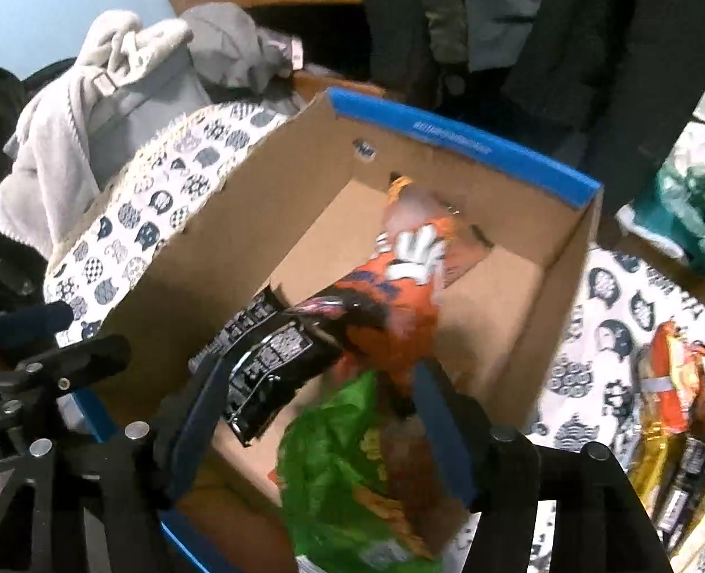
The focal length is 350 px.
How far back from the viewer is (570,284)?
176 millimetres

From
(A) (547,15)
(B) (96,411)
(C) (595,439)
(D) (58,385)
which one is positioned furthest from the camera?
(A) (547,15)

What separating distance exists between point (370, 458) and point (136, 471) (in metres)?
0.142

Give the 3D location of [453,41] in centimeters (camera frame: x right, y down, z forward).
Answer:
(15.8, -35.4, 40.7)

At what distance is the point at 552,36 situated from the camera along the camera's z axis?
333mm

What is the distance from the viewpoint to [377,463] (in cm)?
17.8

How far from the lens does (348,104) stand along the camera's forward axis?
260mm

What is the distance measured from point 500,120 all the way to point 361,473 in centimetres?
57.9

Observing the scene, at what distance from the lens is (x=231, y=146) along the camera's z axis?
0.424 meters

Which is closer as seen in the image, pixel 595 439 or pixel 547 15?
pixel 595 439

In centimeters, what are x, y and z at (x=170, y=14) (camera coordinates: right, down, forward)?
(-55.7, -86.7, 74.6)

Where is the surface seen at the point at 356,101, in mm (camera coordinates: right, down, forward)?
(5, -147, 253)

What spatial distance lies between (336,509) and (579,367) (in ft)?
0.695

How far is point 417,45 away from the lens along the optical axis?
1.456 ft

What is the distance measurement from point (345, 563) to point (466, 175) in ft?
0.849

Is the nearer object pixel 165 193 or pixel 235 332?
pixel 235 332

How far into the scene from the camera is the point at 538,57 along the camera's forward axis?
371mm

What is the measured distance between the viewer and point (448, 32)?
0.398m

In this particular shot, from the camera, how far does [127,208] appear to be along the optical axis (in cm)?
38.7

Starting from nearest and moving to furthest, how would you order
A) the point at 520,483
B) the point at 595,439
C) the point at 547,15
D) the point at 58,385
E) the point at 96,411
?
the point at 520,483 → the point at 58,385 → the point at 96,411 → the point at 595,439 → the point at 547,15

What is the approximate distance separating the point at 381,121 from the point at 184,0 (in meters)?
0.962

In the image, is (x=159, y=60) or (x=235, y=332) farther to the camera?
(x=159, y=60)

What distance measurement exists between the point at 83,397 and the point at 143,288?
0.287 feet
